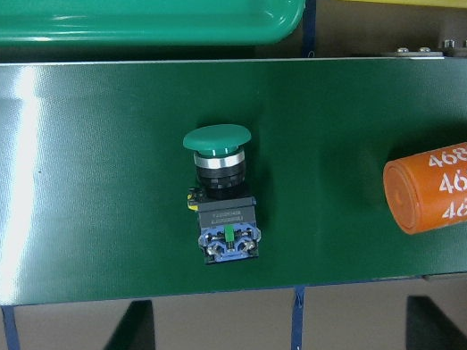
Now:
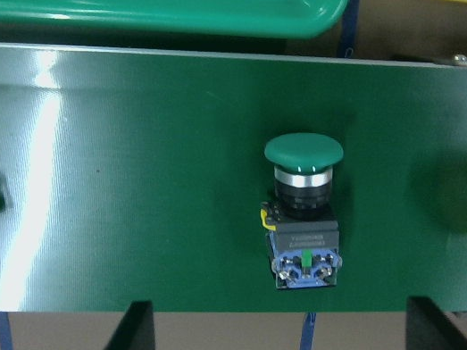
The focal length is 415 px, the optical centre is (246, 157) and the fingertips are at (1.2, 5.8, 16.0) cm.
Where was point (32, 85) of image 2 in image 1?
[15, 97]
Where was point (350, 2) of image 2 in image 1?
[306, 10]
